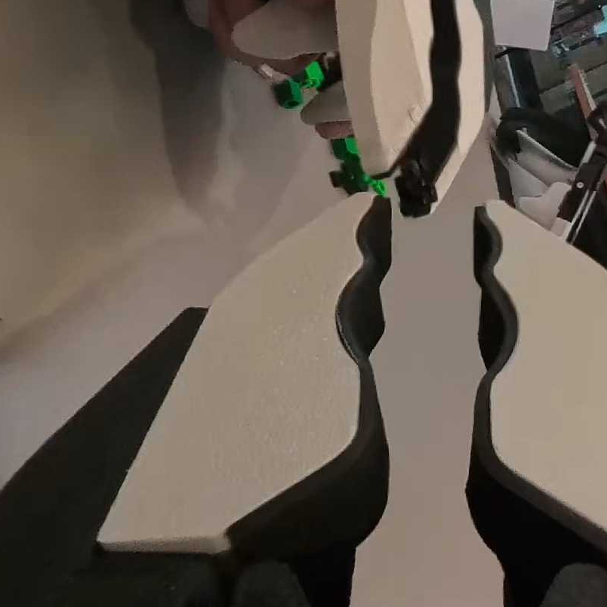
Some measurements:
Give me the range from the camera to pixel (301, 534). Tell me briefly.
7.1 cm from the camera.
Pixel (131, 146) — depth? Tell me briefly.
19.7 cm.
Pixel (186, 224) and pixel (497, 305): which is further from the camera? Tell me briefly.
Pixel (186, 224) is further away.
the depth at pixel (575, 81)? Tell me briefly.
It's roughly 197.0 cm from the lens.
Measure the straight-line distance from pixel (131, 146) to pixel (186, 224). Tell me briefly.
Best guess: 2.8 cm.
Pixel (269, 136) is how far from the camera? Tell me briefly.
Close to 25.9 cm.
